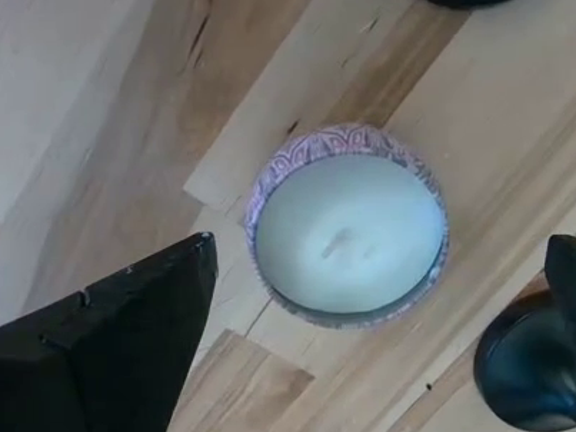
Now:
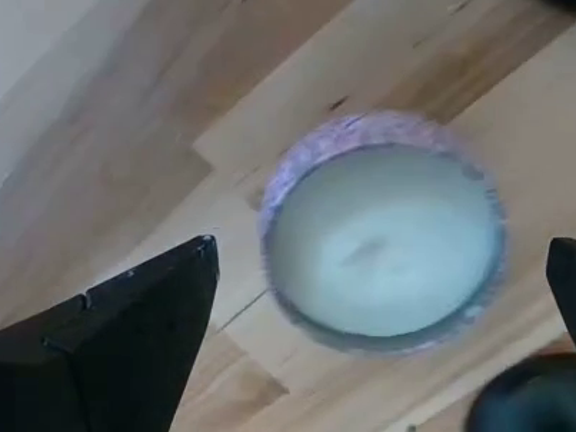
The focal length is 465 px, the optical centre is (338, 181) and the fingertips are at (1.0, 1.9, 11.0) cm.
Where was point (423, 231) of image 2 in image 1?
[380, 216]
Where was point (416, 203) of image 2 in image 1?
[368, 196]
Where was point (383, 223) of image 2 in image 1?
[347, 218]
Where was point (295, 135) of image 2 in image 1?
[262, 161]
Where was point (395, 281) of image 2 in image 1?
[368, 262]
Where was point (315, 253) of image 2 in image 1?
[297, 254]
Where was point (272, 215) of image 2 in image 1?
[252, 232]
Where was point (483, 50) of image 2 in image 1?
[401, 55]
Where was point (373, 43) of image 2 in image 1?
[308, 72]
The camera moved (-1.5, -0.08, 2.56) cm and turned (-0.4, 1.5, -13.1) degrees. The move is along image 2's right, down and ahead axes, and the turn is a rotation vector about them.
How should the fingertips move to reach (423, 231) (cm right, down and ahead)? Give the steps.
In image 1: (380, 216)
Lens distortion: small
Corrected for the turn = (380, 216) rotated by (0.4, -1.5, 13.1) degrees = (359, 220)
Parallax in x = 359 - 423 = -64 px
Pixels from centre = 359 - 338 = 21 px
Depth = (focal length * move right - pixels from centre * move ahead) / parallax = (465 * (-1.5) - 21 * 2.56) / (-64) = (-697.5 - 53.76) / (-64) = -751.26 / (-64) = 11.7 cm
Right of the camera = (x - centre x) * depth / focal length = (423 - 338) * 11.7 / 465 = 2.1 cm
Down from the camera = (y - centre y) * depth / focal length = (231 - 181) * 11.7 / 465 = 1.3 cm
Offset = (right, down, depth) - fingertips = (2.1, 1.3, 11.7) - (1.0, 1.9, 11.0) = (1.1, -0.6, 0.7) cm
If I closed now, would that point be between the fingertips? maybe
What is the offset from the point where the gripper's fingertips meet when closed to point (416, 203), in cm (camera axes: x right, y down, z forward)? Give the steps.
In image 1: (368, 196)
Lens distortion: small
Corrected for the turn = (368, 196) rotated by (0.4, -1.5, 13.1) degrees = (352, 198)
Parallax in x = 352 - 416 = -64 px
Pixels from centre = 352 - 338 = 14 px
Depth = (focal length * move right - pixels from centre * move ahead) / parallax = (465 * (-1.5) - 14 * 2.56) / (-64) = (-697.5 - 35.84) / (-64) = -733.34 / (-64) = 11.5 cm
Right of the camera = (x - centre x) * depth / focal length = (416 - 338) * 11.5 / 465 = 1.9 cm
Down from the camera = (y - centre y) * depth / focal length = (203 - 181) * 11.5 / 465 = 0.5 cm
Offset = (right, down, depth) - fingertips = (1.9, 0.5, 11.5) - (1.0, 1.9, 11.0) = (0.9, -1.4, 0.5) cm
If I closed now, would that point be between the fingertips? maybe
